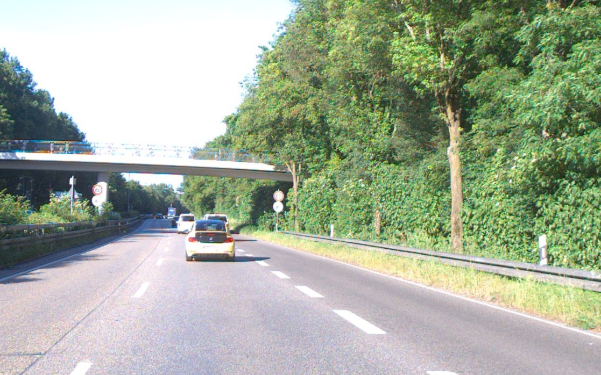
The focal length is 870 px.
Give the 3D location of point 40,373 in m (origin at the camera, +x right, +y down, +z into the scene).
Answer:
(-2.63, 1.80, 8.57)

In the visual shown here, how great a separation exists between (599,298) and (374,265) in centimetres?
1527

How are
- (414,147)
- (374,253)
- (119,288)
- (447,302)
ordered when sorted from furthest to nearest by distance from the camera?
(414,147), (374,253), (119,288), (447,302)

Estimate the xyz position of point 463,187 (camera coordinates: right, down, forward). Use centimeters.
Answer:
(538, 1, 2926)

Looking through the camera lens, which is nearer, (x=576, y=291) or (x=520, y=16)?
(x=576, y=291)

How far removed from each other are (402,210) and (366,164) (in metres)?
8.63

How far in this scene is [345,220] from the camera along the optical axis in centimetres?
5039

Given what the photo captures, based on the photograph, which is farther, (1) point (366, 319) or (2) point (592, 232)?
(2) point (592, 232)

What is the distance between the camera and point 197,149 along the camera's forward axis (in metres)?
74.6

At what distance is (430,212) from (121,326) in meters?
21.2

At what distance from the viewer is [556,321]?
1438 centimetres

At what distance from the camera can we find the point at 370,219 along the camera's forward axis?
4319 centimetres

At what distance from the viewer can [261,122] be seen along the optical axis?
64.0 meters

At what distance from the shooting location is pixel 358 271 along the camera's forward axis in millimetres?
27810

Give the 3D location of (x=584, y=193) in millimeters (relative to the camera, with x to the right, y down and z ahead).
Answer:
(6582, 139, 20764)

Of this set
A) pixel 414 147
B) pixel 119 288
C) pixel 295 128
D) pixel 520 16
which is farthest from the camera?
pixel 295 128

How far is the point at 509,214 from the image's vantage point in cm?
2610

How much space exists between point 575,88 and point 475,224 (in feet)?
33.8

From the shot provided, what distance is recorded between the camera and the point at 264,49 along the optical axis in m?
72.2

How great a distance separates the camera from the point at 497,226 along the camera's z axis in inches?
1025

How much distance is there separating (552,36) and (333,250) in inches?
709

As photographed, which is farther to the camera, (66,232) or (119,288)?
(66,232)

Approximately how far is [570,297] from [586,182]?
6264mm
